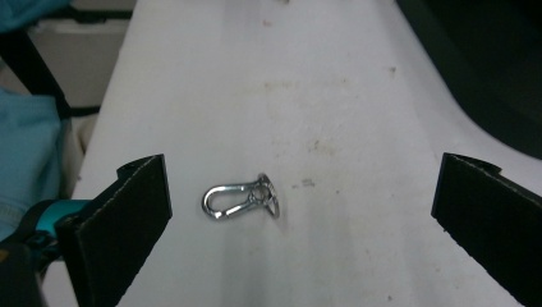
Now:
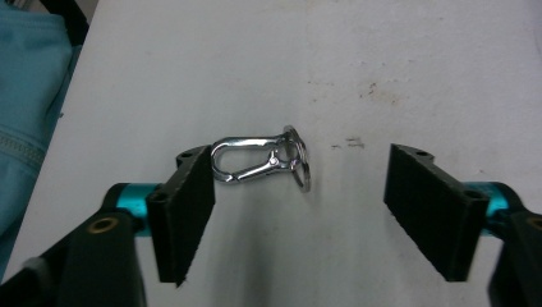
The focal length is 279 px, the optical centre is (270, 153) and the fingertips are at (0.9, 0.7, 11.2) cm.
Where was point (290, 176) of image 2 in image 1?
[264, 209]
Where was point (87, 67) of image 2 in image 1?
[103, 137]
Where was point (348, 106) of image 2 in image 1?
[301, 158]
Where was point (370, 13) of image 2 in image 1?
[310, 94]
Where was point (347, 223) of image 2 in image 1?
[308, 239]
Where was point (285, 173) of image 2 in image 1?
[261, 207]
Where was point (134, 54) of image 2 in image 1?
[141, 127]
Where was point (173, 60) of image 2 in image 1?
[171, 131]
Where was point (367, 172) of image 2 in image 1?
[318, 202]
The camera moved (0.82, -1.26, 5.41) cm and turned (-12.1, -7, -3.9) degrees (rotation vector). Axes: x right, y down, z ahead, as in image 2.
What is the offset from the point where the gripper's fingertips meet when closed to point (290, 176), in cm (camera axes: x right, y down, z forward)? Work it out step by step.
Same point in image 1: (264, 209)
Lens distortion: small
Corrected for the turn = (264, 209) rotated by (12.1, 7, 3.9) degrees = (296, 150)
Disparity in y = 150 - 176 = -26 px
Pixels from centre = 150 - 153 = -3 px
Depth = (focal length * move down - pixels from centre * move ahead) / disparity = (279 * (-1.26) - (-3) * 5.41) / (-26) = (-351.54 - (-16.23)) / (-26) = -335.31 / (-26) = 12.9 cm
Right of the camera = (x - centre x) * depth / focal length = (290 - 270) * 12.9 / 279 = 0.9 cm
Down from the camera = (y - centre y) * depth / focal length = (176 - 153) * 12.9 / 279 = 1.1 cm
Offset = (right, down, depth) - fingertips = (0.9, 1.1, 12.9) - (0.9, 0.7, 11.2) = (0.0, 0.4, 1.7) cm
Is that point where the fingertips would close? maybe
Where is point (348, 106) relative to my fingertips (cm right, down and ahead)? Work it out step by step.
Same point in image 1: (301, 158)
Lens distortion: small
Corrected for the turn = (301, 158) rotated by (12.1, 7, 3.9) degrees = (339, 101)
Disparity in x = 339 - 348 = -9 px, too small to triangulate
Depth by eye: about 14.5 cm
Right of the camera = (x - centre x) * depth / focal length = (348 - 270) * 14.5 / 279 = 4.1 cm
Down from the camera = (y - centre y) * depth / focal length = (106 - 153) * 14.5 / 279 = -2.4 cm
Offset = (right, down, depth) - fingertips = (4.1, -2.4, 14.5) - (0.9, 0.7, 11.2) = (3.2, -3.1, 3.3) cm
Is that point where the fingertips would close? no
